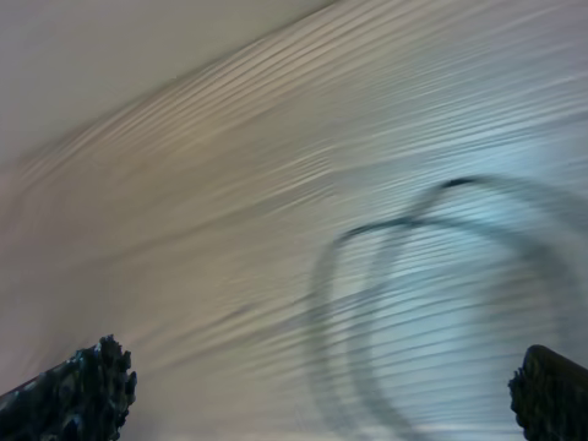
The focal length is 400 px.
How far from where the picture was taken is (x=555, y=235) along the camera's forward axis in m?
0.27

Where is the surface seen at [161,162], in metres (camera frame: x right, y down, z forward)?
(-0.145, -0.064, 0.452)

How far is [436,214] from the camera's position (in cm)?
30.8

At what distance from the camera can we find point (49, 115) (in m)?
0.48

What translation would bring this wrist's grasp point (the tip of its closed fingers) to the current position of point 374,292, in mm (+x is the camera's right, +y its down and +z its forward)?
(59, 26, 236)

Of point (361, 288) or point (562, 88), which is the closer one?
point (562, 88)

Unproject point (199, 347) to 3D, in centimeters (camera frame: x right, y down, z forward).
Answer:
(-9.6, 13.0, 41.8)

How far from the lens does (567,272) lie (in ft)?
0.86

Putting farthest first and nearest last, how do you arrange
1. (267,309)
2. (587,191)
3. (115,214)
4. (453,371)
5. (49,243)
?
(49,243) → (115,214) → (267,309) → (453,371) → (587,191)

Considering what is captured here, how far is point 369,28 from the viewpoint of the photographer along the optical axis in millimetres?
340

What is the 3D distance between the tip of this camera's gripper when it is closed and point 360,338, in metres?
0.25

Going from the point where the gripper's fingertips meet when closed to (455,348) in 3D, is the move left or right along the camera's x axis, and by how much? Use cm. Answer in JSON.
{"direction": "right", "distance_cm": 11.7}

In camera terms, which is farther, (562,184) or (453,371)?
(453,371)

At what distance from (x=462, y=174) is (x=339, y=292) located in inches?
5.58

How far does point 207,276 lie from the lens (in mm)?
416

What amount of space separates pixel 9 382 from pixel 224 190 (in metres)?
0.43

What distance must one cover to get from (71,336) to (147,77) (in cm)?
32.7

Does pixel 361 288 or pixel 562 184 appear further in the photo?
pixel 361 288

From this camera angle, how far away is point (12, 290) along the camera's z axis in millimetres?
576

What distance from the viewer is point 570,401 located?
0.07 m

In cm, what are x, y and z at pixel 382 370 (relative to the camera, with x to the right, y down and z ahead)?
(7.4, 12.5, 32.5)

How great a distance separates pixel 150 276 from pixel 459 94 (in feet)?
1.19

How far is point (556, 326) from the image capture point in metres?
0.27

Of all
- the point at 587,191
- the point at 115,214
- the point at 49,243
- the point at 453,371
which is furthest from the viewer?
the point at 49,243

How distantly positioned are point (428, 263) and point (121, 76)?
36.3 centimetres

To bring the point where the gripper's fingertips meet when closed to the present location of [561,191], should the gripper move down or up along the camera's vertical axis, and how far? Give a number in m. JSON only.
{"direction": "up", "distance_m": 0.055}

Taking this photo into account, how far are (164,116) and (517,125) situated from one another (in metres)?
0.35
